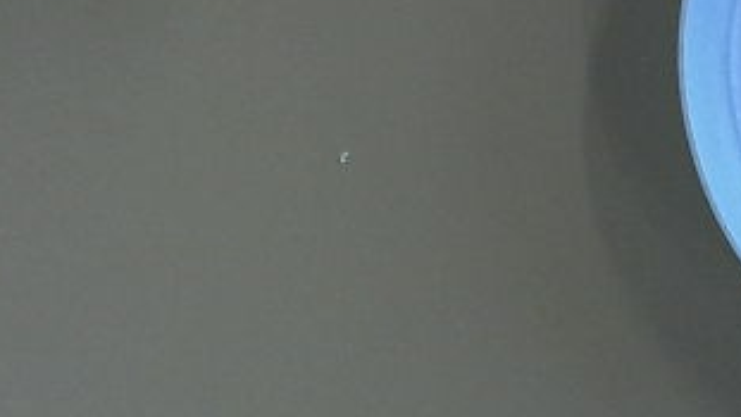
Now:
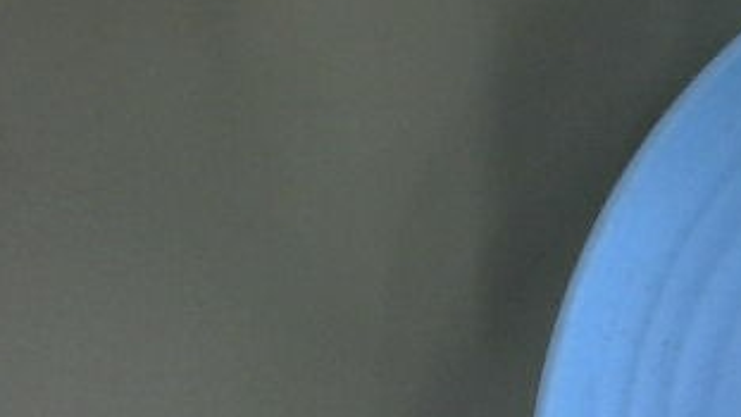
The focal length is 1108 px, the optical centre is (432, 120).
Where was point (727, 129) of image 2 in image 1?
out of view
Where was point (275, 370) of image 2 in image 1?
out of view
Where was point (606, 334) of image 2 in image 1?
out of view
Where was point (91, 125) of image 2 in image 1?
out of view
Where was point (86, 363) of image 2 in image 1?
out of view
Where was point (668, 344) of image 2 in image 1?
out of view
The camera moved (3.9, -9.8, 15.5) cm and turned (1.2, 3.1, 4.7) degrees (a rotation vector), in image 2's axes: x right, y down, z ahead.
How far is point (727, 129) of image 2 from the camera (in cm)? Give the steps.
In image 1: out of view, so can't triangulate
Estimated depth ≈ 21.7 cm
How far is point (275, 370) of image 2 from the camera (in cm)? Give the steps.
In image 1: out of view, so can't triangulate
Estimated depth ≈ 22.2 cm
